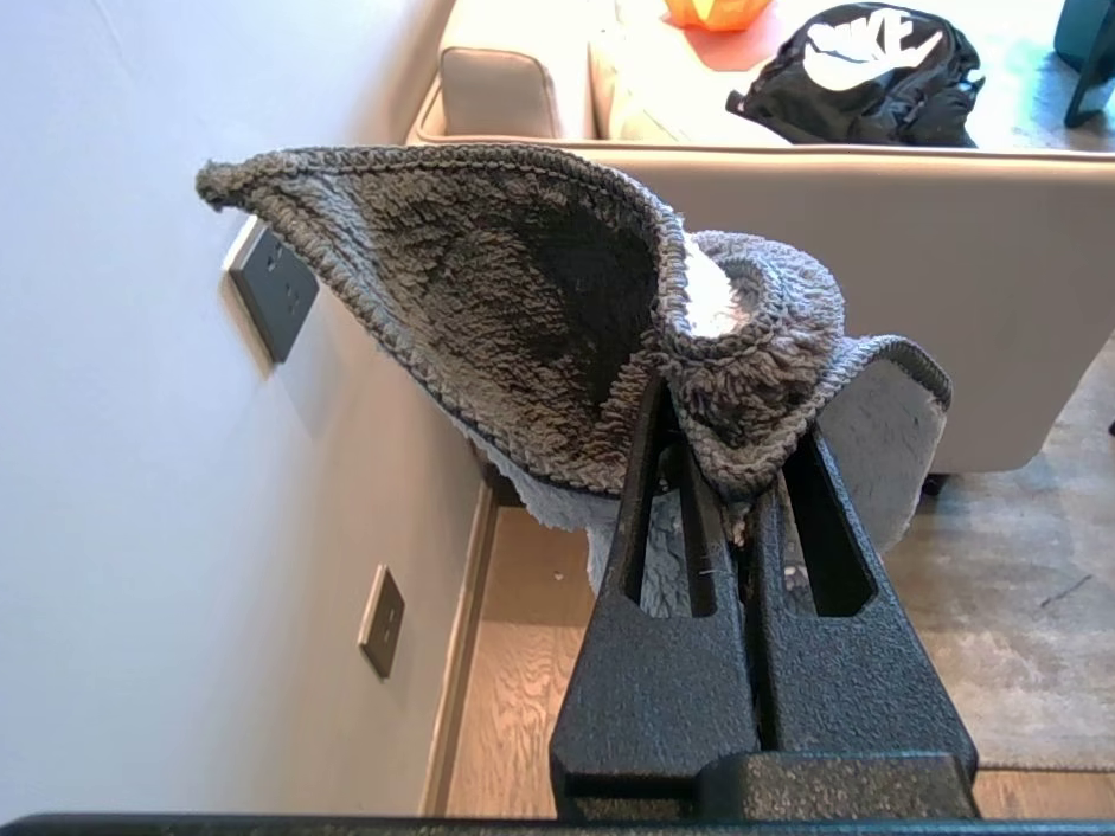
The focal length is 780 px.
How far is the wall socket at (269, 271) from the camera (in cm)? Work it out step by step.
Physical size ≈ 8.2 cm
Edges: (246, 225), (299, 330)
Apparent size = √((299 − 246)² + (330 − 225)²) = 118 px
Distance from the camera = focal length × physical size / apparent size = 780 × 8.2 / 118 = 54.2 cm
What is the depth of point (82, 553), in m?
0.351
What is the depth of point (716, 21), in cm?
148.2
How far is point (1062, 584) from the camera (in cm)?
121.2
